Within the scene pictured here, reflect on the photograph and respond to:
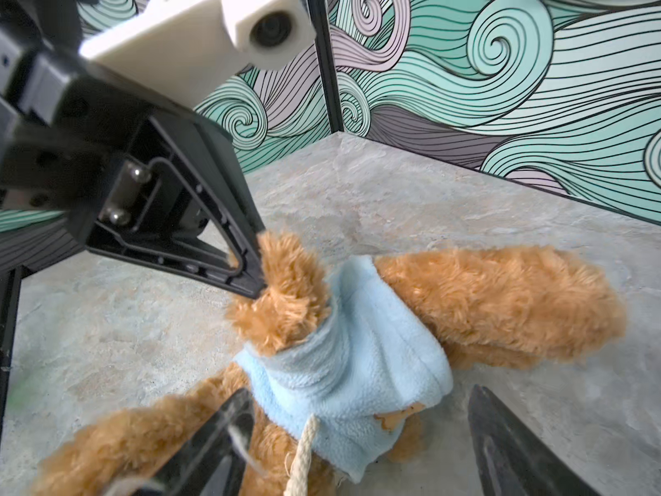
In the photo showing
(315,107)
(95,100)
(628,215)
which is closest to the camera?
(95,100)

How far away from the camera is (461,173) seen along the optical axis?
0.52m

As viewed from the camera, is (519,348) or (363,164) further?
(363,164)

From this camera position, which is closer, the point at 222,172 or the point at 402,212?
the point at 222,172

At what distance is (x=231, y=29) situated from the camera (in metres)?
0.11

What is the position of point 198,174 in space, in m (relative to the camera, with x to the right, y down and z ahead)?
(-0.053, -0.028, 0.120)

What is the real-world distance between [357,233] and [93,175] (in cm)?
35.0

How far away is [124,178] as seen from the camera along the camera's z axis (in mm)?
123

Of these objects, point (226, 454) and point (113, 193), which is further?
point (113, 193)

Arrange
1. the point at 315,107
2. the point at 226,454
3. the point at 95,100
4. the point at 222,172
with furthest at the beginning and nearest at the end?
the point at 315,107
the point at 222,172
the point at 95,100
the point at 226,454

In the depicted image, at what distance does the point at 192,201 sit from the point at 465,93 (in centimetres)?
54.7

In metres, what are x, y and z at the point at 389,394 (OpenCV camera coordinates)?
(0.031, 0.070, 0.141)

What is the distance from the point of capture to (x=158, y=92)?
135 millimetres

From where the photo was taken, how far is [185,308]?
1.322 ft

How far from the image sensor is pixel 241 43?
0.12 metres

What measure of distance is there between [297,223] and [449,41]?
419 millimetres

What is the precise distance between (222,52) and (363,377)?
0.525ft

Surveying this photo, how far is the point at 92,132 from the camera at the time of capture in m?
0.11

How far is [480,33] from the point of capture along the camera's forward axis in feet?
1.45

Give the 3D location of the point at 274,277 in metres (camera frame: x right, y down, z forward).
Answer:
(-0.023, 0.012, 0.123)

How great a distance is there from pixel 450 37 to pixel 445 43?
0.038 feet

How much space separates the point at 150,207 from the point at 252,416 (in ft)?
0.31

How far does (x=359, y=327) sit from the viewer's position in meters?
0.15
